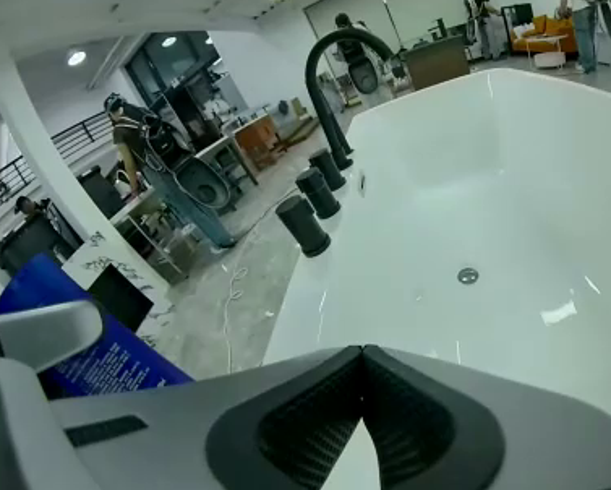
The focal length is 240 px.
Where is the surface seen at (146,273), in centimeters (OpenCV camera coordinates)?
(-135.4, 24.3, 201.3)

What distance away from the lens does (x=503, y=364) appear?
1.436 ft

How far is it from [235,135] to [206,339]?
131.85 inches

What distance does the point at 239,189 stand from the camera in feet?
11.628

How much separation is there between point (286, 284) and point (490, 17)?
6.046 meters

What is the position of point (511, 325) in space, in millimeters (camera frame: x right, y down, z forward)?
(522, 224, 481)

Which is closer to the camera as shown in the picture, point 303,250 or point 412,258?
point 303,250

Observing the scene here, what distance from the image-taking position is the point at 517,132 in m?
0.652

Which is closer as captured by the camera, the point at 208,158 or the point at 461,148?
the point at 461,148

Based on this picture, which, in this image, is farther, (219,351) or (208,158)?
(208,158)

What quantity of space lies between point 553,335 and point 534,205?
48.3cm

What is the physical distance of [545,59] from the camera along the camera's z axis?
5.843 feet

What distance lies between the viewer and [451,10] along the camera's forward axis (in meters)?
3.019

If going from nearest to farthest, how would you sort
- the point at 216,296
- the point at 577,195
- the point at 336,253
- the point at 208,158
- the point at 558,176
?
the point at 336,253 < the point at 577,195 < the point at 558,176 < the point at 216,296 < the point at 208,158

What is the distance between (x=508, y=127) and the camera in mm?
712

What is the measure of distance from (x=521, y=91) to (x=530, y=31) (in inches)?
188.64

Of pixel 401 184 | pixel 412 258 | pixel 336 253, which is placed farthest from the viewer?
pixel 401 184

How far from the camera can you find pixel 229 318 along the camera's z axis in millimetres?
1400

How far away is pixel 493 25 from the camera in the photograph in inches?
111.45

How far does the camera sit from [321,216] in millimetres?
424

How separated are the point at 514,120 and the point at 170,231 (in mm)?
2863

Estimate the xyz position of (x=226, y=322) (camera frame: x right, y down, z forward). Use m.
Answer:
(-0.459, 0.433, 1.397)

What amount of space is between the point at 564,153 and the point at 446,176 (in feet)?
1.917
